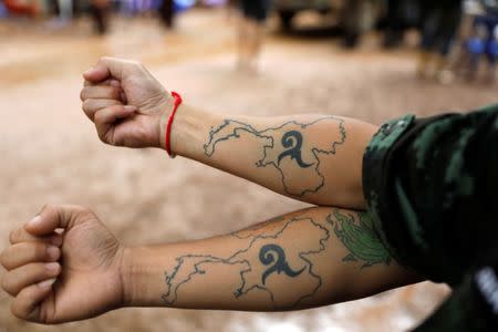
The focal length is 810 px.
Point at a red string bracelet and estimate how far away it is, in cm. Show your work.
Position in the image: (170, 123)
Opposite edges: (169, 156), (176, 93)
Apparent size = sqrt((176 - 169)^2 + (156 - 93)^2) = 63 px
Real size ≈ 6.0 cm
Depth = focal length * real size / apparent size = 810 * 6.0 / 63 = 77.1 cm
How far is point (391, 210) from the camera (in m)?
0.600
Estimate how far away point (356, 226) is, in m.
0.682
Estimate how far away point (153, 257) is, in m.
0.683
